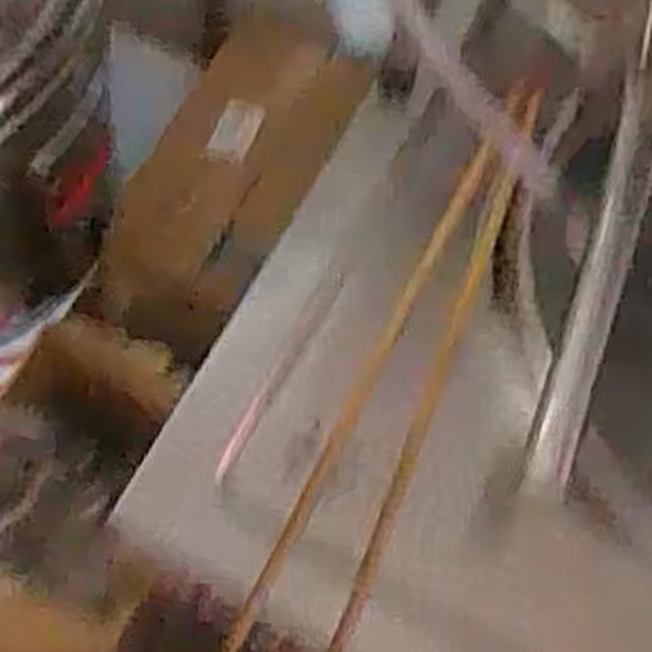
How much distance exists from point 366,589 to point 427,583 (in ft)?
0.111

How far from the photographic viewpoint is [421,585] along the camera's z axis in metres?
0.595

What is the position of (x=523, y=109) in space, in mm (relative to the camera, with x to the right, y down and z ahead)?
(112, -124, 645)

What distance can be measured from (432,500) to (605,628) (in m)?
0.109

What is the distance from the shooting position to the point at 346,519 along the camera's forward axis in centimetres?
60.3

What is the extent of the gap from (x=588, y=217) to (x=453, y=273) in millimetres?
82

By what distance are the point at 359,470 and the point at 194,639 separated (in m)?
0.695

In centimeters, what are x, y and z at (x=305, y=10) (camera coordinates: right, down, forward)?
(-2.4, -32.7, 113.6)

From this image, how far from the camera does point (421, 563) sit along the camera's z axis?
0.598 m

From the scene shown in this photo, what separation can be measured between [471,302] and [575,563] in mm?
159

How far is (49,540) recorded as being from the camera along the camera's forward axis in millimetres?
920

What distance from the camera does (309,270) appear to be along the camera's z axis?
0.692 metres

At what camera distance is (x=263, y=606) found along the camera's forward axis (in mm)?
588

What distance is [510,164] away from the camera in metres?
0.648

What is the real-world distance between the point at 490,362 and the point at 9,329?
502 millimetres

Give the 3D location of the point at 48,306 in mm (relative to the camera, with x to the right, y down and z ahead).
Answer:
(-256, -18, 973)

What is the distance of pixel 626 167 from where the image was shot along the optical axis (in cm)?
63.4

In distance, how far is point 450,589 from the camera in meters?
0.597
